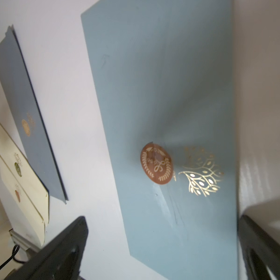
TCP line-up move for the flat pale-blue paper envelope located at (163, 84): 0.1 cm to the right and 7.1 cm up
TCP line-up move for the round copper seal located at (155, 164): 0.4 cm to the left and 1.7 cm up
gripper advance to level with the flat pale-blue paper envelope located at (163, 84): 4.1 cm
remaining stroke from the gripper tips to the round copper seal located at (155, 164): 3.7 cm
